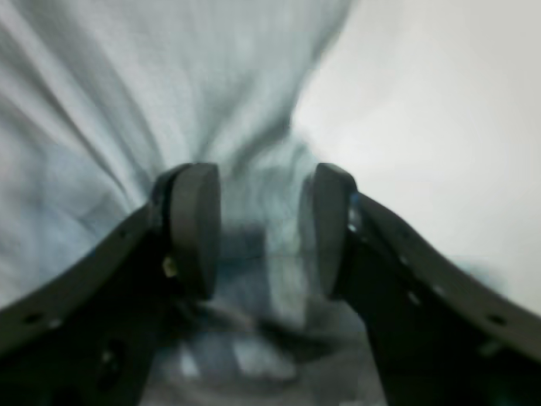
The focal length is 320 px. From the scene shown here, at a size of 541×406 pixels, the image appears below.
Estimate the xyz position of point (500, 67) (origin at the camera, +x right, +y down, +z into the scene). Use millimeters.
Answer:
(104, -61, 140)

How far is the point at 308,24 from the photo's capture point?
13.4cm

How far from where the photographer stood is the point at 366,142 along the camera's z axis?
13.9 cm

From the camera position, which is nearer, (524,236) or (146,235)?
(146,235)

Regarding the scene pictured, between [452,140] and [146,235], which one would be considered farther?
[452,140]

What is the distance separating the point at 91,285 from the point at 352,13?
0.458ft

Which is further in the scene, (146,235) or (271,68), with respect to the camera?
(271,68)

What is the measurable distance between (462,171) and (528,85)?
50mm

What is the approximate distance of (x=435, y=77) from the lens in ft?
0.455

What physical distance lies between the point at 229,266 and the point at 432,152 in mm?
102

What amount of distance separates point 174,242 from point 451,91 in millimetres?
134

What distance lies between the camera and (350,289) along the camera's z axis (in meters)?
0.089

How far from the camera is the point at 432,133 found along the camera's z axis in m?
0.141

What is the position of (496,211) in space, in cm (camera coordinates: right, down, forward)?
(10.6, 0.4, 14.6)

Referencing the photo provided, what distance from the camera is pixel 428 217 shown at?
0.144m

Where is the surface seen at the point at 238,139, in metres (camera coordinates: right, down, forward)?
(-0.012, -0.024, 0.121)

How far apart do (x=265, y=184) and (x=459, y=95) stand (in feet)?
0.320

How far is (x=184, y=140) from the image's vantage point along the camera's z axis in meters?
0.123

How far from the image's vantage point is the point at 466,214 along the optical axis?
5.71 inches

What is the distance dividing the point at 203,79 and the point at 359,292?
0.098 metres

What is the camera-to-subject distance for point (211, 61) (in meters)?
0.131
